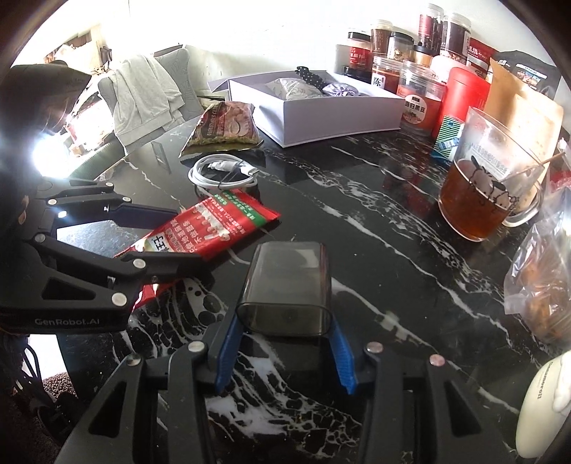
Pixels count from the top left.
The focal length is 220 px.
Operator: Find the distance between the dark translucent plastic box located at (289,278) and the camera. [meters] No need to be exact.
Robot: Its depth is about 0.10 m.
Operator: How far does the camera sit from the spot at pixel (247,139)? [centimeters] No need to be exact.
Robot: I'd estimate 23 cm.
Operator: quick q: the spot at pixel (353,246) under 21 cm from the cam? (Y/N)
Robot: Y
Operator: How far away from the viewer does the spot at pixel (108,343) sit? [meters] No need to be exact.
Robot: It's roughly 0.11 m from the lens.
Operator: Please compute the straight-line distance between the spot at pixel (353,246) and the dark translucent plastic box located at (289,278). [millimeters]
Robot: Roughly 76 mm.
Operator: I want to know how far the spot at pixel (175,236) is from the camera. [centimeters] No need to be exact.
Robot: Depth: 15 cm.
